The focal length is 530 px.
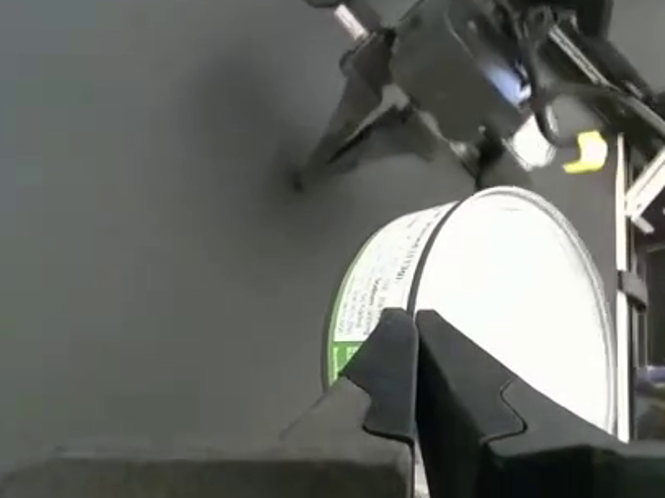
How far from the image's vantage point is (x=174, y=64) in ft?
0.964

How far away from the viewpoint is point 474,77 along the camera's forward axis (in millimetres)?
216

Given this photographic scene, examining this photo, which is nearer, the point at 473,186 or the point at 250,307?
the point at 250,307

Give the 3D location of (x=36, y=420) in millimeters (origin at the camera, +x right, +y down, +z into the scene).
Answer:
(-119, 69, 218)

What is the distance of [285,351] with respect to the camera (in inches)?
11.39

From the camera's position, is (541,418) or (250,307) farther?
(250,307)

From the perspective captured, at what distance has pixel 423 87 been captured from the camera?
0.743 feet

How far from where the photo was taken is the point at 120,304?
248 millimetres

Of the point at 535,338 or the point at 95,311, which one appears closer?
the point at 535,338

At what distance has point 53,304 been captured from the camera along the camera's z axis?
232 millimetres

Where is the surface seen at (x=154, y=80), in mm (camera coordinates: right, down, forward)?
(-94, -89, 285)

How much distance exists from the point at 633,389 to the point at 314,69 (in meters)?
0.419

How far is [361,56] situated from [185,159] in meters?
0.107

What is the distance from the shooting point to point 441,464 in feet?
0.258

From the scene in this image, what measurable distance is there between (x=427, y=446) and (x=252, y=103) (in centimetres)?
26.8

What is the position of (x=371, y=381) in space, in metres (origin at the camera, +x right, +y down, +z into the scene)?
(0.005, 0.018, 0.073)

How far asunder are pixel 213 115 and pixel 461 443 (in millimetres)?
267

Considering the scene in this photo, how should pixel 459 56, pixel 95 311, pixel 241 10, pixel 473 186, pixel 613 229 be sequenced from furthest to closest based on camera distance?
pixel 613 229, pixel 473 186, pixel 241 10, pixel 95 311, pixel 459 56

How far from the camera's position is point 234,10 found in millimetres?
327

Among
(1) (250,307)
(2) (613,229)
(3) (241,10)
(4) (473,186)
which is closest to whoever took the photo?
(1) (250,307)

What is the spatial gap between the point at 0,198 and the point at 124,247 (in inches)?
2.10

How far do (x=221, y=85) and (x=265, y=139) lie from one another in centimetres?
3.9

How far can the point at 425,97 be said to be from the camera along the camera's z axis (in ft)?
0.753
